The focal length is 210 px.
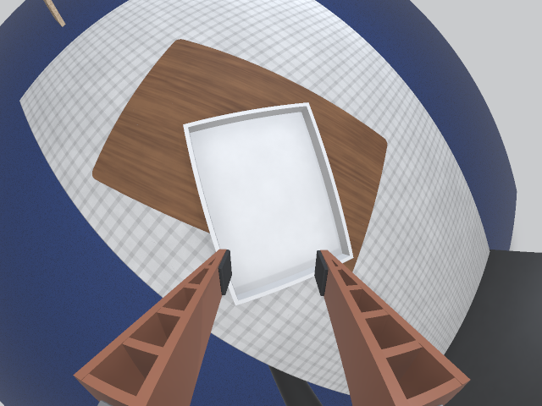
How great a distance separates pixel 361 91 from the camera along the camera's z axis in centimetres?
39.7

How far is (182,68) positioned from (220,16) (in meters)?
0.174

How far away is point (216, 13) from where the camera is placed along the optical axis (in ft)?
1.064

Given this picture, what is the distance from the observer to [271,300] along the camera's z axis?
323 mm

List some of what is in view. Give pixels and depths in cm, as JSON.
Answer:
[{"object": "tray", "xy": [268, 195], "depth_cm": 32.8}]

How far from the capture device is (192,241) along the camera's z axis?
0.980 feet

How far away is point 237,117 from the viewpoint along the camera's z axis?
30.3cm

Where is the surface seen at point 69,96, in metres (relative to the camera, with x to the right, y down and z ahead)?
(-0.395, -0.208, 0.242)

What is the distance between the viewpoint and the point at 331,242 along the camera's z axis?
1.153 feet

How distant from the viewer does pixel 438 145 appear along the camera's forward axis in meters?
0.465

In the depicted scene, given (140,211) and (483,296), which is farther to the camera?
(483,296)

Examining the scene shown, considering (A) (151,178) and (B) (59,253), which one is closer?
(A) (151,178)

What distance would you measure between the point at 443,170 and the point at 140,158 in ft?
2.364

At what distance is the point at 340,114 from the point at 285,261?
0.960 feet

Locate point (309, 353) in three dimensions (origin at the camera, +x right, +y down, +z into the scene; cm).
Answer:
(7.5, 29.3, 33.5)

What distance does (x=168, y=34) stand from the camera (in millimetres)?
298

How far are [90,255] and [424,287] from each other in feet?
4.620
